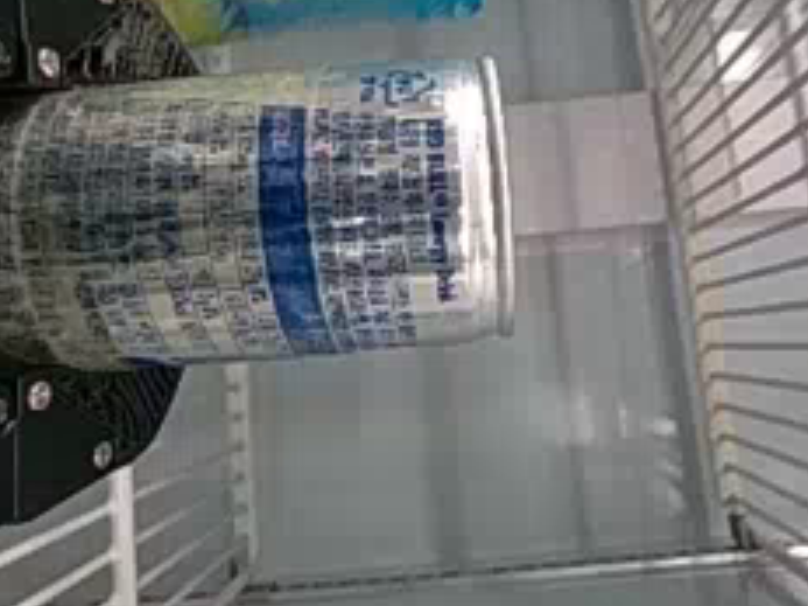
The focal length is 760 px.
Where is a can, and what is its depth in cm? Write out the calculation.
Pixel: (169, 222)
Opposite edges: (145, 85), (167, 364)
Span in the image = sqrt((167 - 145)^2 + (364 - 85)^2) = 280 px
Actual span: about 5.1 cm
Distance = focal length * actual span / span in the image = 760 * 5.1 / 280 = 13.8 cm
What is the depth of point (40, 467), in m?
0.128
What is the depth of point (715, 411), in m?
0.437
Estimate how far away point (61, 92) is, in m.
0.141
